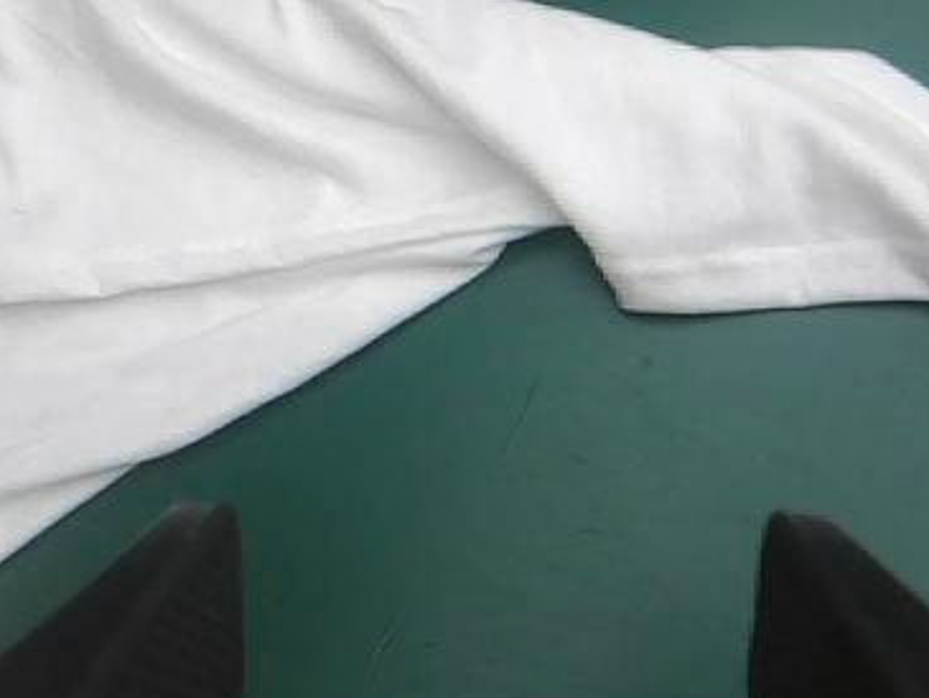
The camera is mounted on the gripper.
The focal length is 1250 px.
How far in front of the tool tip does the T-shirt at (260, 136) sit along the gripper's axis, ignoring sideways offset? 30.7 centimeters
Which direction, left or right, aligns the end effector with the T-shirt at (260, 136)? left
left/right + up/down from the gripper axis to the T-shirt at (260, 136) left: 7.7 centimeters and down: 3.5 centimeters
